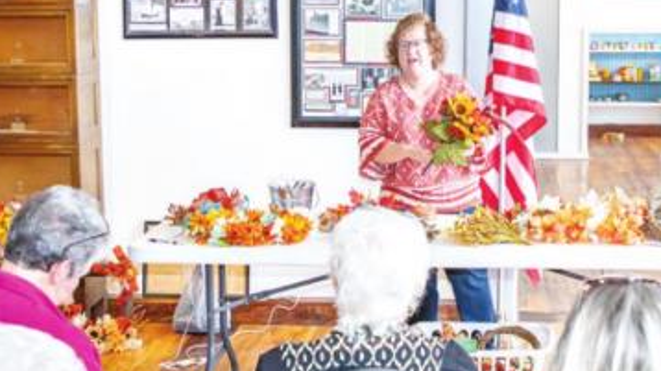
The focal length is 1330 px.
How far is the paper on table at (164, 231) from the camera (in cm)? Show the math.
Edge pixels: (143, 234), (185, 234)
Real span ≈ 15.4 cm
Span in pixels = 185 - 143 = 42 px
Distance = focal length * real span / span in pixels = 1330 * 15.4 / 42 = 487.7 cm
